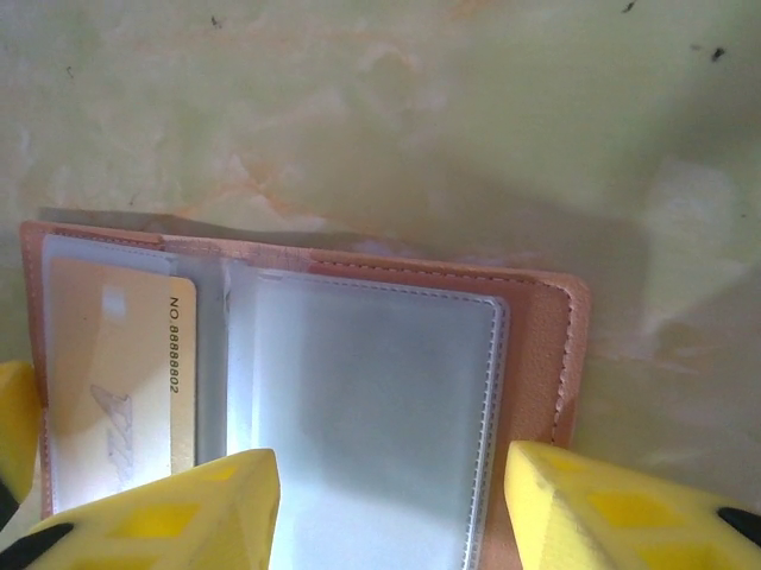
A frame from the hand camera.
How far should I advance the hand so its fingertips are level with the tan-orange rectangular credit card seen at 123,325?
3.8cm
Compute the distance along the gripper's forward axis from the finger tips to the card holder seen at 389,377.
1.5cm
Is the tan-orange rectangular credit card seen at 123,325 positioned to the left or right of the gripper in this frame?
left
